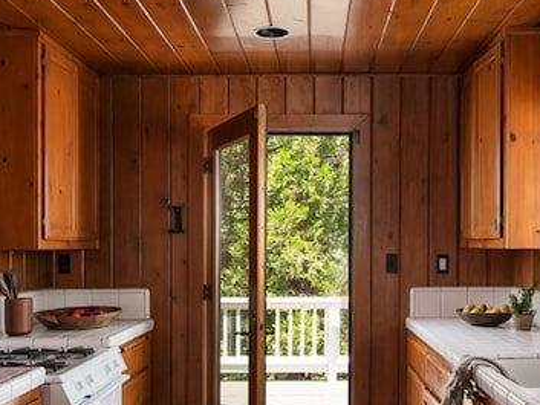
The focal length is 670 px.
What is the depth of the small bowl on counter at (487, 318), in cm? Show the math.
Opposite edges: (458, 316), (510, 317)
Physical size ≈ 26.7 cm
Apparent size = √((510 - 458)² + (317 - 316)²) = 52 px
Depth = focal length × physical size / apparent size = 670 × 26.7 / 52 = 344.0 cm
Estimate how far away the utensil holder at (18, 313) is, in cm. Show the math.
Opposite edges: (19, 296), (19, 335)
Physical size ≈ 18.4 cm
Apparent size = 335 - 296 = 39 px
Depth = focal length × physical size / apparent size = 670 × 18.4 / 39 = 316.1 cm
